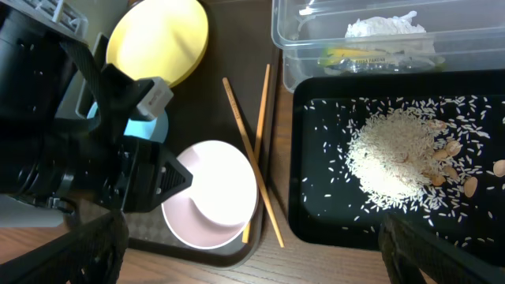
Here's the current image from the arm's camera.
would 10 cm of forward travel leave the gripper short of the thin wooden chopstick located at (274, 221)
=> Yes
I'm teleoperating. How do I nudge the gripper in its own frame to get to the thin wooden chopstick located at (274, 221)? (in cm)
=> Right: 2.7 cm / down: 14.2 cm / forward: 16.5 cm
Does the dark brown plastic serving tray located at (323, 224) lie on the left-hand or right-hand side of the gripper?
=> Right
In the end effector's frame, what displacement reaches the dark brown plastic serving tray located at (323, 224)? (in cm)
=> Right: 8.4 cm / down: 13.9 cm / forward: 15.7 cm
